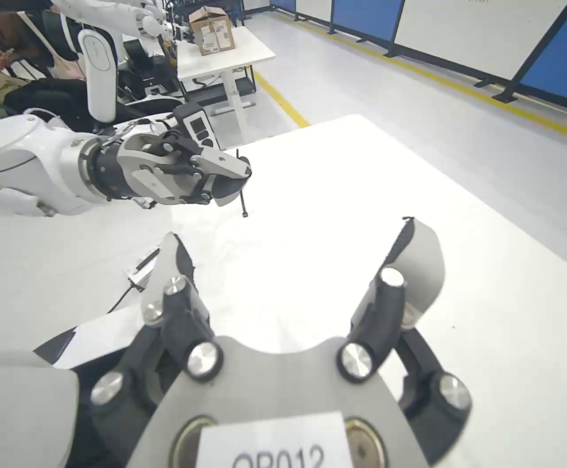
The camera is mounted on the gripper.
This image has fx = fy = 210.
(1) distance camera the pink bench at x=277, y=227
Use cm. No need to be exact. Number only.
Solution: not found
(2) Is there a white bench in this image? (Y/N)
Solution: Y
